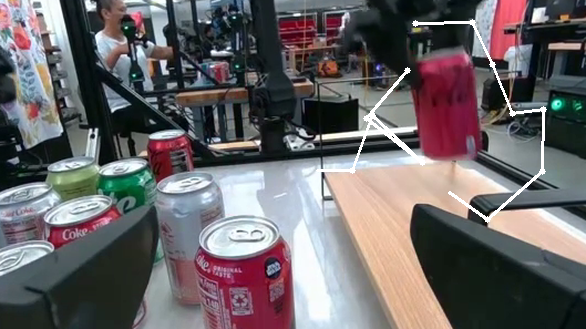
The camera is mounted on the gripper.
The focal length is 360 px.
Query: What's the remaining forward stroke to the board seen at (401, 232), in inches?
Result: 8.9
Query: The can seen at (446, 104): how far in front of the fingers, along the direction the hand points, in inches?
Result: 12.1
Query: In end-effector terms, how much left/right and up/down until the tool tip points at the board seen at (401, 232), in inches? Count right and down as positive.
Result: [+5.5, +5.4]
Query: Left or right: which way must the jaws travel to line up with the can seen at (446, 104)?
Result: right
